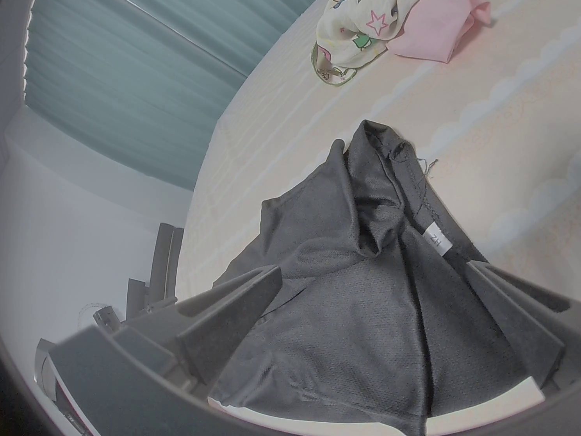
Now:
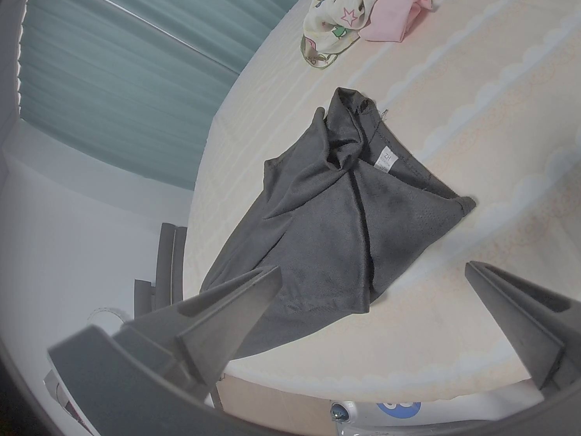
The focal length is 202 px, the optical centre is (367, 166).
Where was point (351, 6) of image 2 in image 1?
[381, 9]
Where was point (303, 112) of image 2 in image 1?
[312, 140]
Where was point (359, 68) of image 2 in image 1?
[388, 93]
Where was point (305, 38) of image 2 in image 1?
[318, 46]
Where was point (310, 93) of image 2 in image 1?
[321, 116]
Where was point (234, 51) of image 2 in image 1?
[243, 54]
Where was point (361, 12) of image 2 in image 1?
[394, 18]
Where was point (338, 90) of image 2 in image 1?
[364, 123]
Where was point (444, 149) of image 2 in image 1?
[522, 244]
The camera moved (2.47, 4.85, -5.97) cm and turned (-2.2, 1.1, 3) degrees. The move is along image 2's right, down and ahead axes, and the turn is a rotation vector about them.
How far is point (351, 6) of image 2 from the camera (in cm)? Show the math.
In image 1: (381, 9)
Lens distortion: too large to triangulate
Depth by eye ≈ 22.9 cm
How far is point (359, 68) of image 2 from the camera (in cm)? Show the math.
In image 1: (388, 93)
Lens distortion: too large to triangulate
Depth by eye ≈ 25.9 cm
